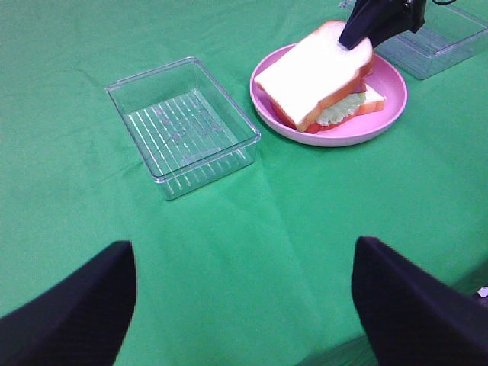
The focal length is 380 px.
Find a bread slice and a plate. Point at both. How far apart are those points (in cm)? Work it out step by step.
Bread slice: pixel (319, 72), depth: about 47.2 cm
Plate: pixel (361, 129), depth: about 49.4 cm
Offset across the image: about 9.2 cm
Depth offset = 49.4 - 47.2 = 2.2 cm
Straight-line distance = sqrt(offset across the image^2 + depth offset^2) = sqrt(9.2^2 + 2.2^2) = 9.5 cm
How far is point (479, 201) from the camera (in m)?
0.423
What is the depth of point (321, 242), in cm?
39.5
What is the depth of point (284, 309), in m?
0.352
